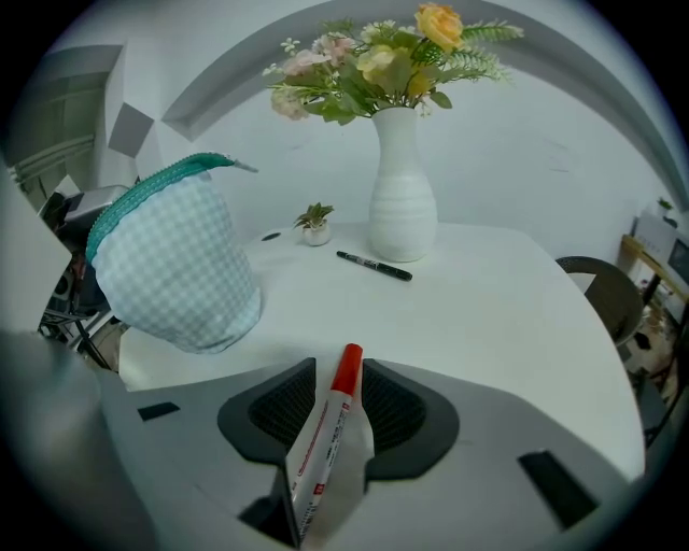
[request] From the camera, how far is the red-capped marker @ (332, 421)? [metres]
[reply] Roughly 0.083 metres.
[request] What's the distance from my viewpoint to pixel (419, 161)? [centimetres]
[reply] It's about 16.7 centimetres away.
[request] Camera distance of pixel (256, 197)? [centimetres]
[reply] Approximately 61.7 centimetres.
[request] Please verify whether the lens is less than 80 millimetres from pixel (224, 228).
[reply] no
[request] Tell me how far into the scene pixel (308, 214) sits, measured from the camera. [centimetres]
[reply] Approximately 31.3 centimetres.
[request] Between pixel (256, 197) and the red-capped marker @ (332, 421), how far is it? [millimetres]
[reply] It comes to 790 millimetres.
